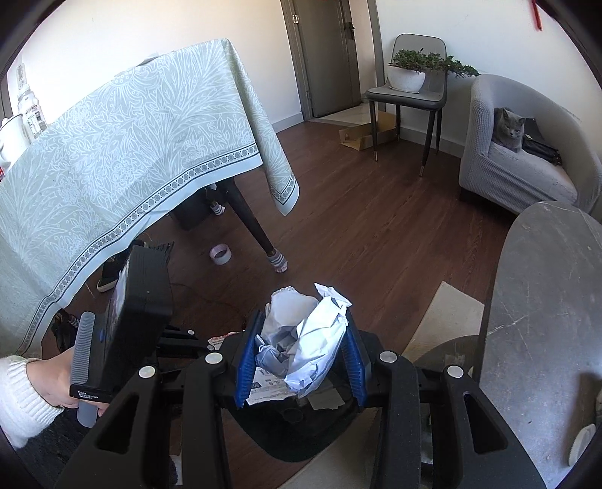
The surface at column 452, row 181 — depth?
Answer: 1032 mm.
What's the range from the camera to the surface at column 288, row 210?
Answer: 545 mm.
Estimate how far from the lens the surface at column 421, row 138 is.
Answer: 1335 mm.
